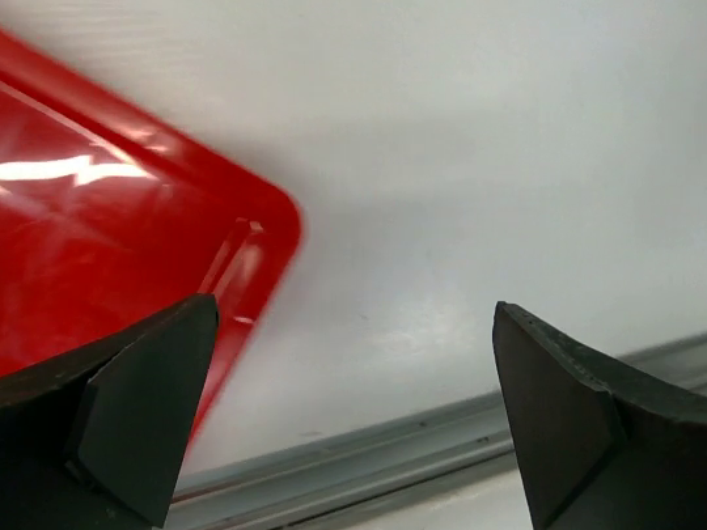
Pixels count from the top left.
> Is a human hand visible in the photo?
No, a human hand is not visible.
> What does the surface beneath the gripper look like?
It is a smooth, whitish surface with a slight sheen.
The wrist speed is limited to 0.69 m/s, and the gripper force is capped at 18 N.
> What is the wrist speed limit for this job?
0.69 m/s
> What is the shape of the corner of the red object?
The corner of the red object is rounded.
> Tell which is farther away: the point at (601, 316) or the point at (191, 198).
the point at (601, 316)
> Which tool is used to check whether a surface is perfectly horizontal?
A spirit level
